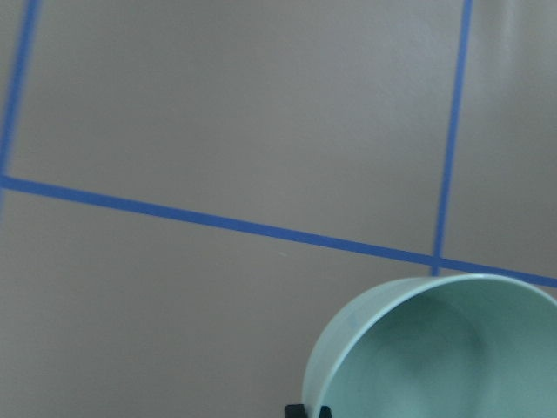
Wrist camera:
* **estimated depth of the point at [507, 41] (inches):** 17
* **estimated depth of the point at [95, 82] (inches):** 13
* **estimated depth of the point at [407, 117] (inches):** 16
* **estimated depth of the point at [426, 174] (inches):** 16
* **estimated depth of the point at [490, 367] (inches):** 8
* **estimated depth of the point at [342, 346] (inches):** 6
